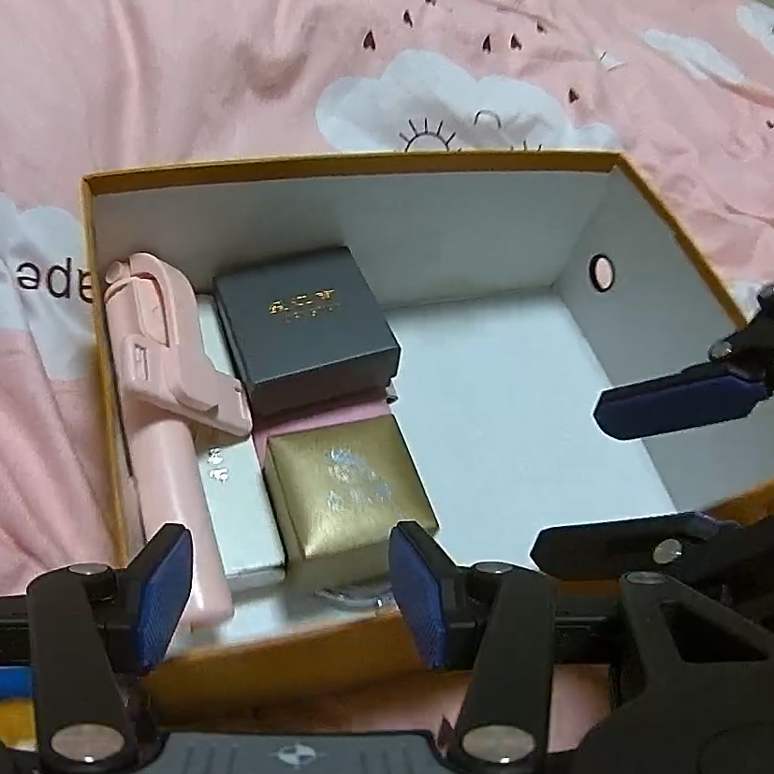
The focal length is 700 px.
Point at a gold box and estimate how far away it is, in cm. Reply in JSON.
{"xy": [347, 487], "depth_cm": 28.1}
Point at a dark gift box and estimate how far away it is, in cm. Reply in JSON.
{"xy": [307, 329], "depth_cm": 33.2}
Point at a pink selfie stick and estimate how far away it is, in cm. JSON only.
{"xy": [157, 386], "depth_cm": 27.5}
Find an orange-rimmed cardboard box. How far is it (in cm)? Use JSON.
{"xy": [347, 165], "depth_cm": 32.3}
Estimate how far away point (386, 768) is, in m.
0.054
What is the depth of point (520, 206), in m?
0.374
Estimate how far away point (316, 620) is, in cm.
30.0
